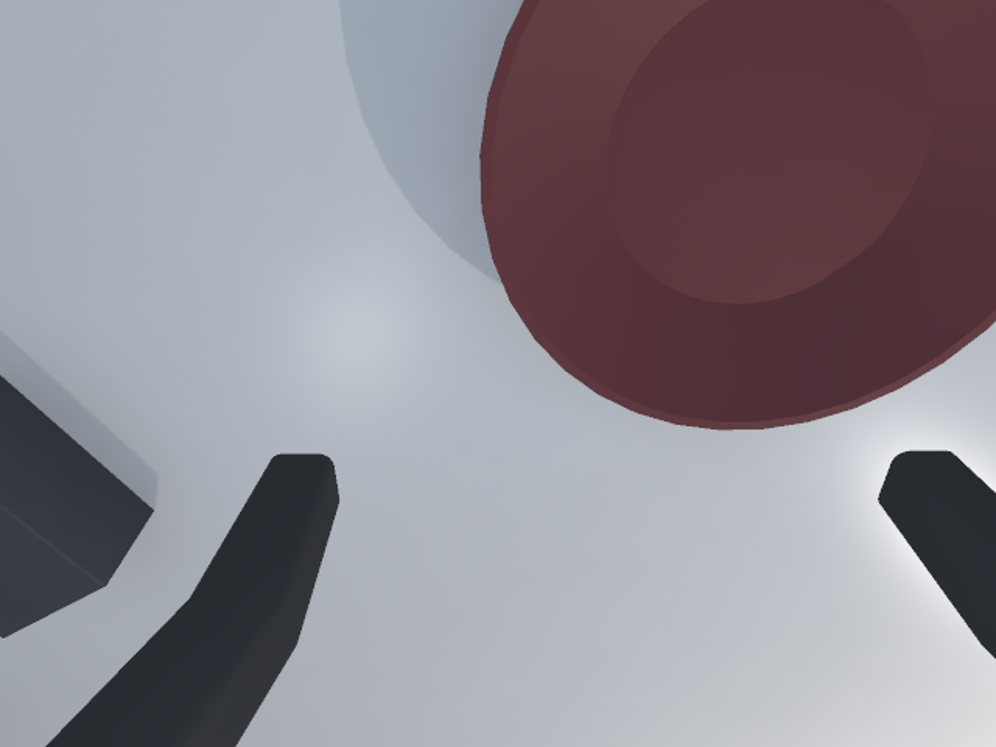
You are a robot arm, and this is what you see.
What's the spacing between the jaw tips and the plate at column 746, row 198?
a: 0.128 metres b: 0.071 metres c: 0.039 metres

a

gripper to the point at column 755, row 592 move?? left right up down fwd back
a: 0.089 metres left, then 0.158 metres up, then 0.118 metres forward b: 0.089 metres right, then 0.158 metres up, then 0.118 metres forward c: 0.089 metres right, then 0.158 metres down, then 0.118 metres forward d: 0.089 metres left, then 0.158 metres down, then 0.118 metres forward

c

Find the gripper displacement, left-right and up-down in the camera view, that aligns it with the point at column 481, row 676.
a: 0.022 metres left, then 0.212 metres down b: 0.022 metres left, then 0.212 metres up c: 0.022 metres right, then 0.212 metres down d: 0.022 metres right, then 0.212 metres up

a

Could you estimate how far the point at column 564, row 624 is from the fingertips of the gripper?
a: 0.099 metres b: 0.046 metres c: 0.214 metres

c

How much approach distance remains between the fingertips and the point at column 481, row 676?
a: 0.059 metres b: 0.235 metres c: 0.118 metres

c

